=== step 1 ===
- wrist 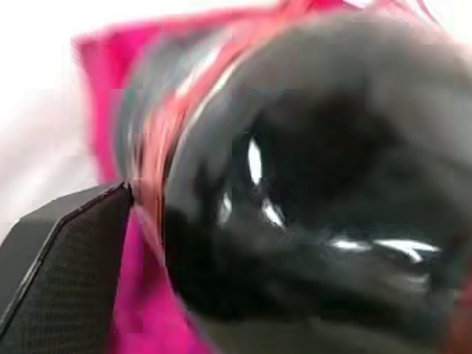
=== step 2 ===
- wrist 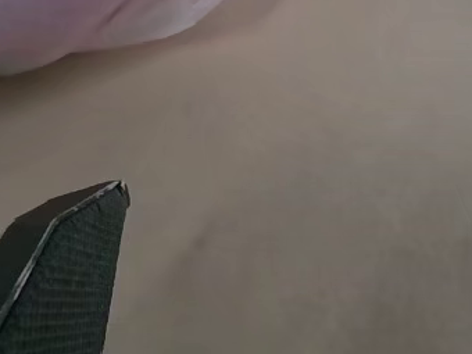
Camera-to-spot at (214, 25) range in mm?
About 225 millimeters.
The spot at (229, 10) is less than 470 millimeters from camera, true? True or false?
true
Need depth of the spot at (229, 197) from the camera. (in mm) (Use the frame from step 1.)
74 millimeters, roughly.
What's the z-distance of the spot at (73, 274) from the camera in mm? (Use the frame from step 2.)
That's 79 millimeters.
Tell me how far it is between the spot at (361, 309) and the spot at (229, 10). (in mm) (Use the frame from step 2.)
About 152 millimeters apart.
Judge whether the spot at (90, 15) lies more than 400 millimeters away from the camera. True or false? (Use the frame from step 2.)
false
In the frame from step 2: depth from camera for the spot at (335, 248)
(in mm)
Depth: 136 millimeters.
